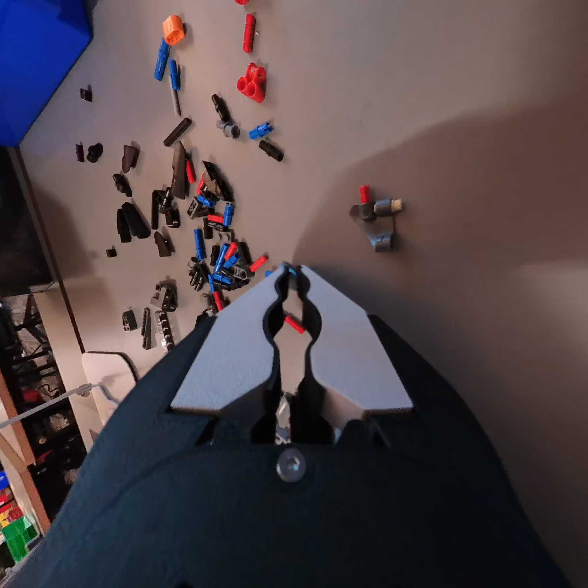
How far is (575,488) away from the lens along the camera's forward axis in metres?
0.108

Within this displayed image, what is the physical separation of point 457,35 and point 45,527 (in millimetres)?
2128

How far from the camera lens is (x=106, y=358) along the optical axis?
1.131 feet

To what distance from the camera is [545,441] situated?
0.110 m

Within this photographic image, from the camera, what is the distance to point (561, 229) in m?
0.093

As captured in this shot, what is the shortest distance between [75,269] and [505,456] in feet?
1.550

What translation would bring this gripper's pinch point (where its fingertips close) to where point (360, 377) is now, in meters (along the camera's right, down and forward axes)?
(0.019, 0.040, -0.080)

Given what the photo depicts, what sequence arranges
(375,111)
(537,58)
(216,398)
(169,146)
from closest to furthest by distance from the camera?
(216,398) < (537,58) < (375,111) < (169,146)

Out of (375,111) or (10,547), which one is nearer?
(375,111)

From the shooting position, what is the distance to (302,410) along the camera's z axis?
17.8 cm

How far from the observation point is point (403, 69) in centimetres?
10.7

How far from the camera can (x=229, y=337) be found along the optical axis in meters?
0.085

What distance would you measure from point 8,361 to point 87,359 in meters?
1.672

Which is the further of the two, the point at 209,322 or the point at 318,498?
the point at 209,322

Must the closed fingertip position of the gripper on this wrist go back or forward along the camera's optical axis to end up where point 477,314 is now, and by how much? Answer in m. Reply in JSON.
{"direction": "back", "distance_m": 0.039}

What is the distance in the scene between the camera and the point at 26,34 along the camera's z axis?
191 mm

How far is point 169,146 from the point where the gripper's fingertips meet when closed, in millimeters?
144

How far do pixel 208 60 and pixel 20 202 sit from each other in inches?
16.60

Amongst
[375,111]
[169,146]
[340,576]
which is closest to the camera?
[340,576]

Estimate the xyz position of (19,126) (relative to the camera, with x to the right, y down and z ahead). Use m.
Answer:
(-0.337, -0.206, 0.303)

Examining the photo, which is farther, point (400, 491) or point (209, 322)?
point (209, 322)

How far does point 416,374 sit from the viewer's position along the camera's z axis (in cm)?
7.2

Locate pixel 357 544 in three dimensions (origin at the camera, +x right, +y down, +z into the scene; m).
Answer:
(0.010, 0.040, 0.040)

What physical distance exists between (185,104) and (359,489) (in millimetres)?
231

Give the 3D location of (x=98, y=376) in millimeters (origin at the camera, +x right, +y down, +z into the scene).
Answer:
(-296, 125, 375)

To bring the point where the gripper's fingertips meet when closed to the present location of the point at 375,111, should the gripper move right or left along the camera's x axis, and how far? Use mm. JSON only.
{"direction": "right", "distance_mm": 38}

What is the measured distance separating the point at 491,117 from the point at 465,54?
2.6 cm
